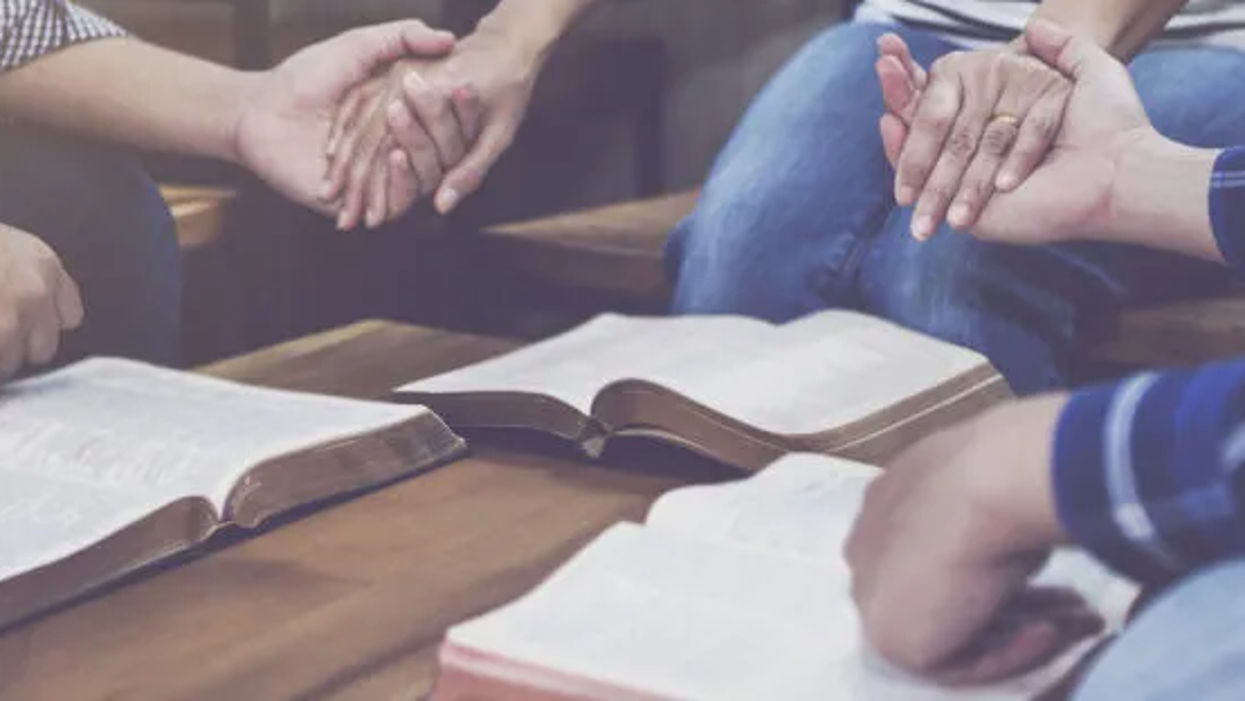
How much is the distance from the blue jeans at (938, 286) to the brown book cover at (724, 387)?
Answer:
approximately 1.0 ft
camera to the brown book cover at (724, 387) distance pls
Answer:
approximately 4.8 ft
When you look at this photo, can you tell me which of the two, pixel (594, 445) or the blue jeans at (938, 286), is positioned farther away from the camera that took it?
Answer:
the blue jeans at (938, 286)
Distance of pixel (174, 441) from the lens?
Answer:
approximately 4.6 ft
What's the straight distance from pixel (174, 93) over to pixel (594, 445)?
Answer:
approximately 1.5 ft
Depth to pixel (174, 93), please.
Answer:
approximately 5.9 ft
